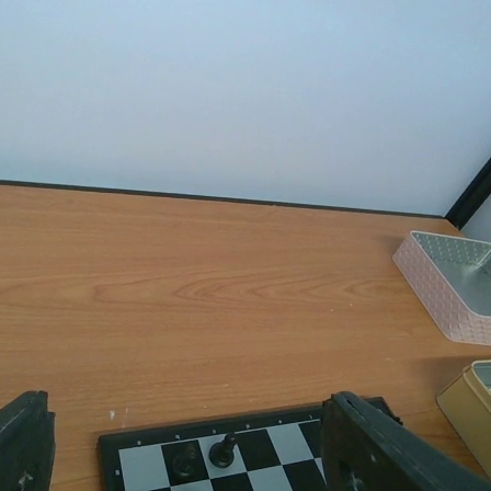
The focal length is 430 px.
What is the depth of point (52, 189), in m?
0.58
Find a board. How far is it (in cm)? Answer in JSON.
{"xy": [272, 487], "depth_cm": 32.7}
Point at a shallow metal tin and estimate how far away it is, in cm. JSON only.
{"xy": [479, 296], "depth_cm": 63.8}
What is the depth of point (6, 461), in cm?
7.5
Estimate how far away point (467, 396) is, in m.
0.42
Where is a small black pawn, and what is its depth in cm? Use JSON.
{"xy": [184, 460], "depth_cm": 32.4}
